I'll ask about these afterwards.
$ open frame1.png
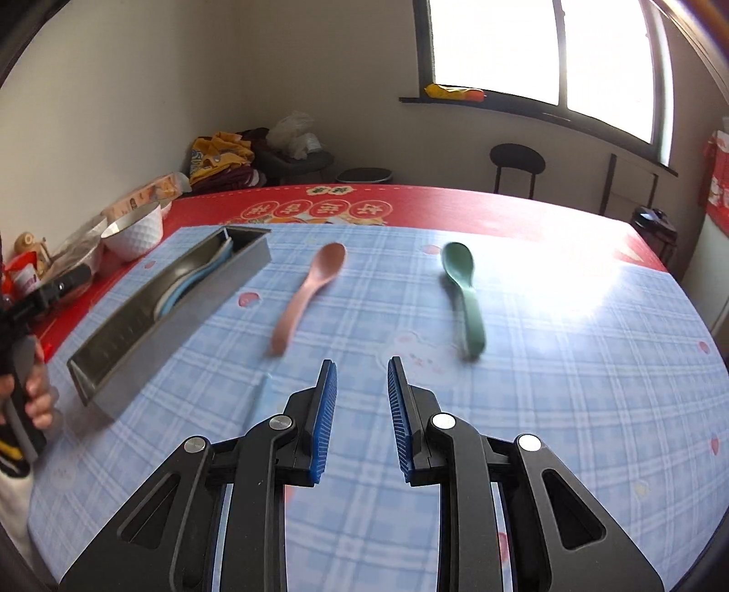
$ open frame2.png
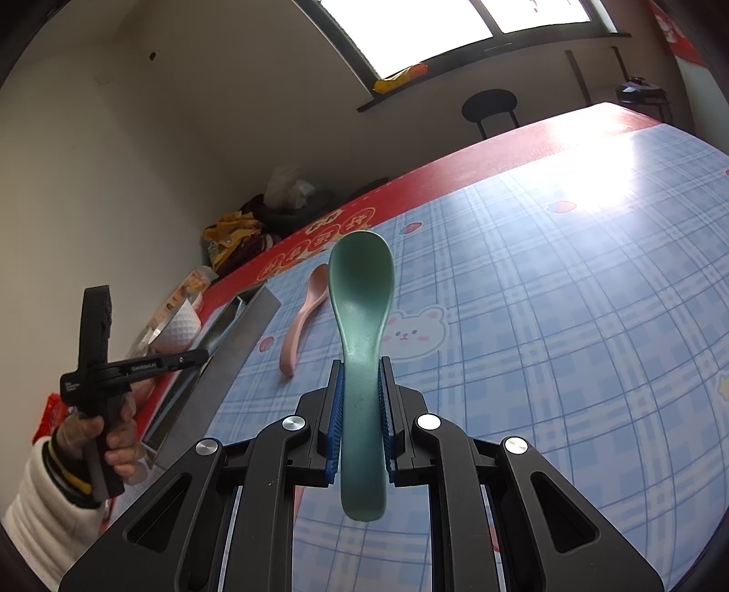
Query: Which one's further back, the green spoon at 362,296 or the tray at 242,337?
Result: It's the tray.
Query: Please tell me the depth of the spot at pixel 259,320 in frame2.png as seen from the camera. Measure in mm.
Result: I'd estimate 349 mm.
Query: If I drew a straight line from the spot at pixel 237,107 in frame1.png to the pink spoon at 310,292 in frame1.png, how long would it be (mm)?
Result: 1322 mm
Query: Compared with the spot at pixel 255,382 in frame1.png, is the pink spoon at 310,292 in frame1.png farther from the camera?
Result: yes
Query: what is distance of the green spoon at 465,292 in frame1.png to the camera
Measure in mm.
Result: Depth: 242 mm.
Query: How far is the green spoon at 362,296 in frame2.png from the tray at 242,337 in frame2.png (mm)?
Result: I'd say 234 mm.
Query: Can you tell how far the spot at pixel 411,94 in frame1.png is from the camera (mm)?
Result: It's 936 mm away.
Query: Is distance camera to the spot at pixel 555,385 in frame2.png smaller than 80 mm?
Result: no
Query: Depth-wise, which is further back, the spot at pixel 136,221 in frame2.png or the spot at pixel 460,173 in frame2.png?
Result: The spot at pixel 136,221 in frame2.png is the farther one.
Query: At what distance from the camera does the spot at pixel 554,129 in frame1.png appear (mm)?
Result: Close to 831 mm.
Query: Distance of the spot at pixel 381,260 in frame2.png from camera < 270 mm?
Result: yes
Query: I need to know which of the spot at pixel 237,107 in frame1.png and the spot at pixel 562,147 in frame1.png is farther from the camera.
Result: The spot at pixel 237,107 in frame1.png, by depth.
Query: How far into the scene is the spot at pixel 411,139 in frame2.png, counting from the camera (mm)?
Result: 1064 mm from the camera.
